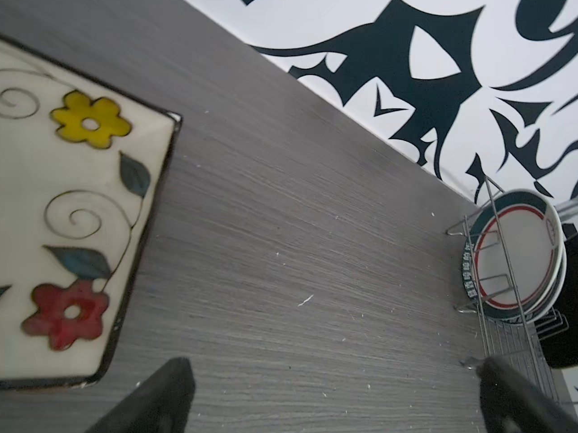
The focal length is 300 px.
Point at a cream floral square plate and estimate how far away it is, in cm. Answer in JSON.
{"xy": [29, 157], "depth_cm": 21.0}
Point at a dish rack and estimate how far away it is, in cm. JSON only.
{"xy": [511, 341], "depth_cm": 56.5}
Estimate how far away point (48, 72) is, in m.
0.238
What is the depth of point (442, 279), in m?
0.517
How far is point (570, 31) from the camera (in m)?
0.475
